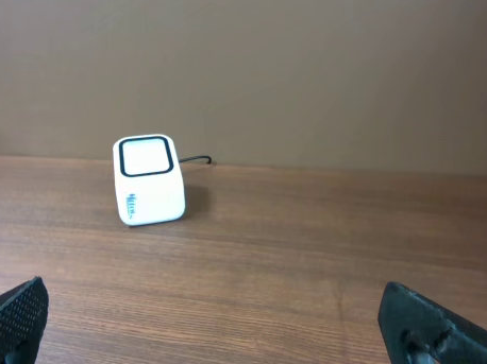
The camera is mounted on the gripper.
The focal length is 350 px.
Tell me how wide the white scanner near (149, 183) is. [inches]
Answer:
About 3.5 inches.
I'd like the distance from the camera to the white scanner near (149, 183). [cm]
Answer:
About 46.2 centimetres.
